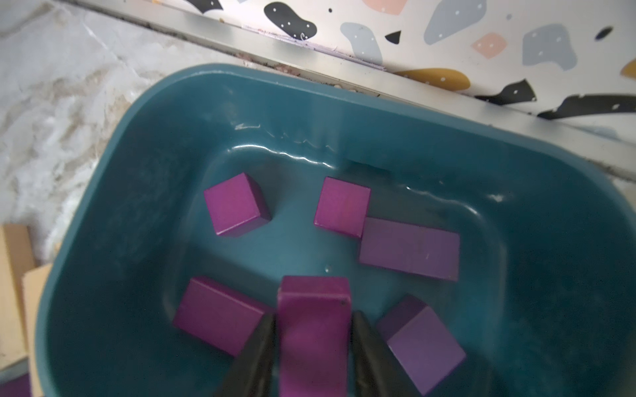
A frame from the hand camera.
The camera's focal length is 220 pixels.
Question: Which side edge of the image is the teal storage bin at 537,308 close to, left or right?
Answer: right

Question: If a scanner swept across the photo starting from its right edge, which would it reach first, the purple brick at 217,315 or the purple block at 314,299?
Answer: the purple block

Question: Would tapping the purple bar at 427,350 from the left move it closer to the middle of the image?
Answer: no

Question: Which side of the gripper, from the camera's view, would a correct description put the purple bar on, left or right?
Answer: right

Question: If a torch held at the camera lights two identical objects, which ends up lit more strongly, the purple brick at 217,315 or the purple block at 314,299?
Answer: the purple block

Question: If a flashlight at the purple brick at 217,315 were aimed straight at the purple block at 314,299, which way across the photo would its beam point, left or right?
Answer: right

